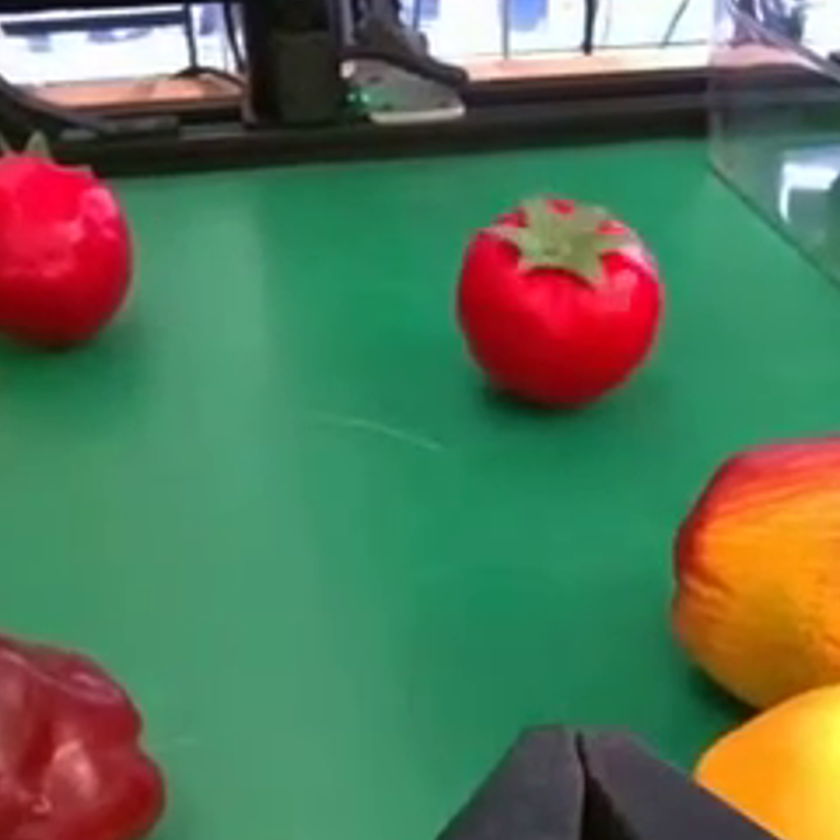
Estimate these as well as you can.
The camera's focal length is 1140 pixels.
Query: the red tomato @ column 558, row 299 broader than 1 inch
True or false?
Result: True.
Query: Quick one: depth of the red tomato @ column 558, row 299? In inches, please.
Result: 14.4 inches.
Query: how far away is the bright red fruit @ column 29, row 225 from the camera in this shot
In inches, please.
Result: 15.7 inches.
